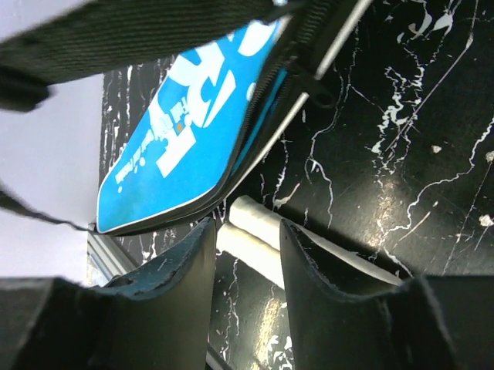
- how far ahead along the gripper direction is the blue cover located at x=189, y=112
- Roughly 8.0 inches ahead of the tips.
- lateral delta fingertips to the blue cover located at x=189, y=112
- Best guess: 2.6 inches left.
